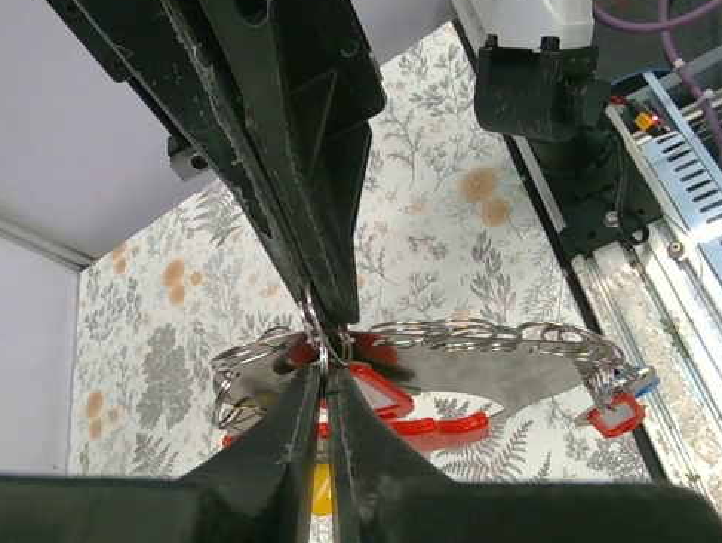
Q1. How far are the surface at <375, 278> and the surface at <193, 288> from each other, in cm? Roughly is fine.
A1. 29

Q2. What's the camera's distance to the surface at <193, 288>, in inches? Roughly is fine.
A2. 31

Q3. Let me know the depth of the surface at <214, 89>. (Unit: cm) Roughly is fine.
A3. 14

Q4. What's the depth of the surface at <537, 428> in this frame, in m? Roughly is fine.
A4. 0.47

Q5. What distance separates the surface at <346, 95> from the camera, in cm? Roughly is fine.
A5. 18

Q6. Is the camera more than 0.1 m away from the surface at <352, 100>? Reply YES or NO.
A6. YES

